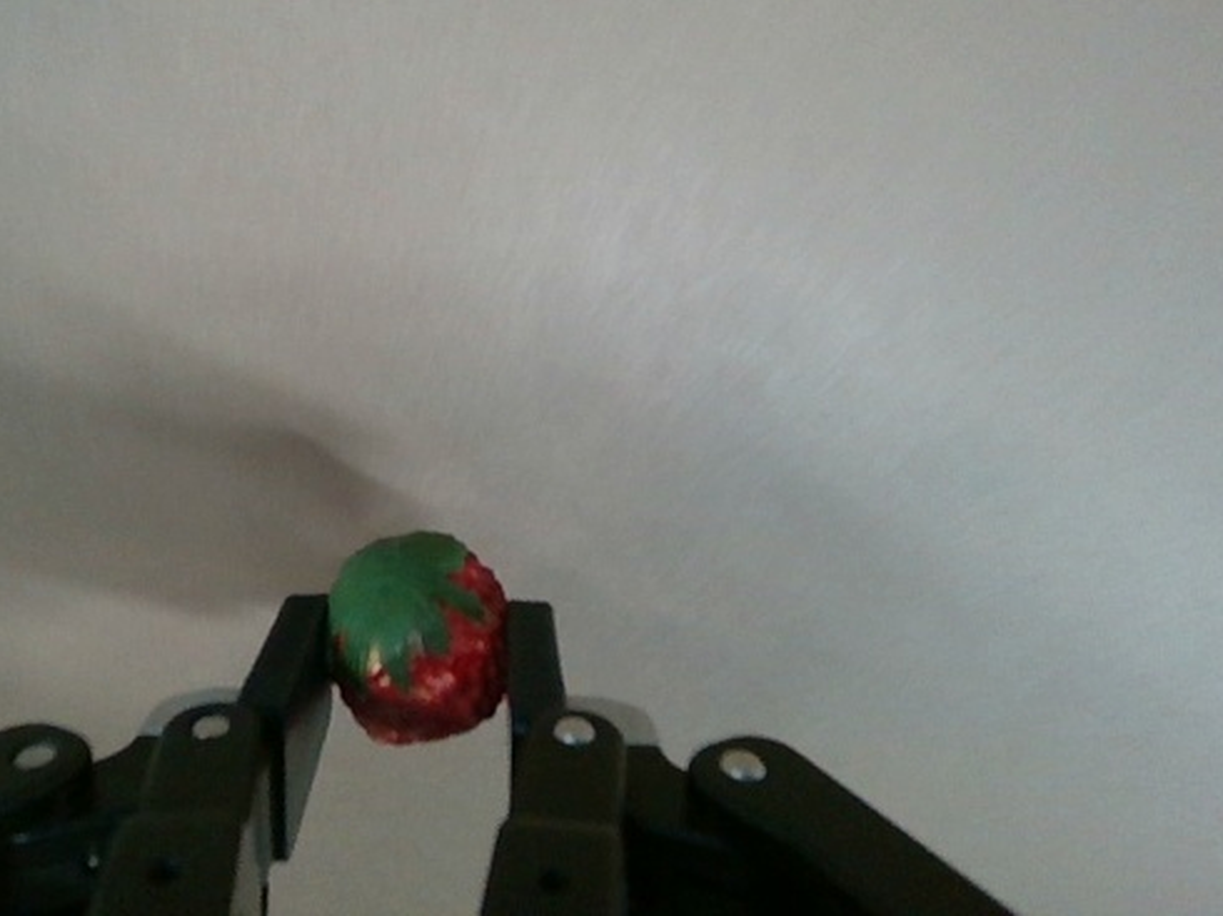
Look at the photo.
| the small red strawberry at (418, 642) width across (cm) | 2.6 |
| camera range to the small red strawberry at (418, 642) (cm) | 13.6 |
